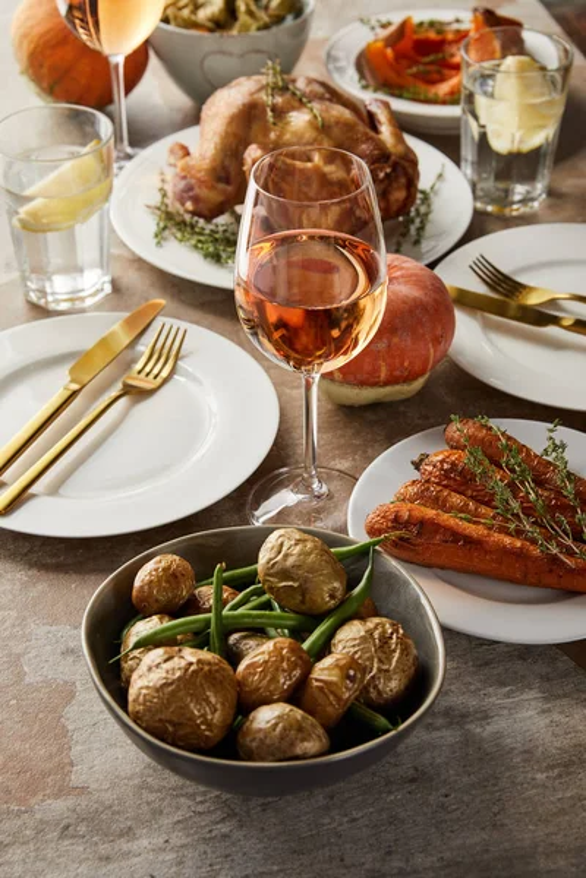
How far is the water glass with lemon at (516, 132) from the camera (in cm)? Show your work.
Edges: (521, 27), (495, 213)
Actual size ≈ 15.0 cm
Apparent size = √((521 − 495)² + (213 − 27)²) = 188 px
Focal length ≈ 1830 px
Distance = focal length × actual size ÷ apparent size = 1830 × 15.0 ÷ 188 = 146.0 cm
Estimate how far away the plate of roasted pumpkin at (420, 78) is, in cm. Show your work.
Edges: (349, 24), (512, 24)
Actual size ≈ 14.6 cm
Apparent size = 512 − 349 = 163 px
Distance = focal length × actual size ÷ apparent size = 1830 × 14.6 ÷ 163 = 163.9 cm
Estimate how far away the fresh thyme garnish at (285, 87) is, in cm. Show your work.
Edges: (266, 63), (322, 127)
Actual size ≈ 6.5 cm
Apparent size = √((322 − 266)² + (127 − 63)²) = 85 px
Distance = focal length × actual size ÷ apparent size = 1830 × 6.5 ÷ 85 = 139.9 cm
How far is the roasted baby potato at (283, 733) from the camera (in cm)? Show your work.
Edges: (236, 746), (328, 735)
Actual size ≈ 4.5 cm
Apparent size = √((328 − 236)² + (746 − 735)²) = 93 px
Distance = focal length × actual size ÷ apparent size = 1830 × 4.5 ÷ 93 = 88.5 cm
